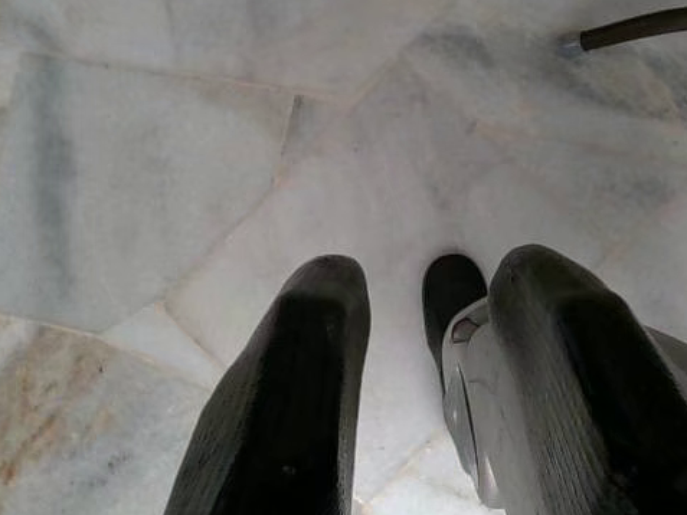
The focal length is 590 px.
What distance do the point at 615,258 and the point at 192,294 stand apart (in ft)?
1.558

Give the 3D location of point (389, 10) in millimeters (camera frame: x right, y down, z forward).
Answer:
(53, -282, 657)

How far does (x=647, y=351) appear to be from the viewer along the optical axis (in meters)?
0.064

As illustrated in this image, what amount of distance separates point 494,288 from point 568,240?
567 mm

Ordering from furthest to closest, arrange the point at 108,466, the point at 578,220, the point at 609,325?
the point at 108,466
the point at 578,220
the point at 609,325

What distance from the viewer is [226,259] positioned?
68.3cm

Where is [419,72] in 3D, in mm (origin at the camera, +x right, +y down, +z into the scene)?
(86, -209, 651)

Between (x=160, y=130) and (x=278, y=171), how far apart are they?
0.497ft

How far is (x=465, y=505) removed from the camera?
2.091ft

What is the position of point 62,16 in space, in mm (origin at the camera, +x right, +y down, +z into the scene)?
(-339, -292, 723)

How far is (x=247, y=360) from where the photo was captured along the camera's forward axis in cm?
7.0

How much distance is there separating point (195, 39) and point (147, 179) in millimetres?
173

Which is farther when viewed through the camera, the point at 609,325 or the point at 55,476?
the point at 55,476

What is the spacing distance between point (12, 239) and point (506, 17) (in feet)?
2.085

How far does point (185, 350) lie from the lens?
0.691 m

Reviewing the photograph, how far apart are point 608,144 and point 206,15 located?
1.591ft

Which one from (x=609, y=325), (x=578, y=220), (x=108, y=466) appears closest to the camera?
(x=609, y=325)

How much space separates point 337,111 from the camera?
664 millimetres

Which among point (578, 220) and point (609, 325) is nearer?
point (609, 325)

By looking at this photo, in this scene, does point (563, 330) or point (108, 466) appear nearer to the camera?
point (563, 330)

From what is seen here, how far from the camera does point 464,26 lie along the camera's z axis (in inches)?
25.35

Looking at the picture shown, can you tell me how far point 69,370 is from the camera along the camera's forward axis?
0.716 metres

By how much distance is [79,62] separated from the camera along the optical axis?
718mm
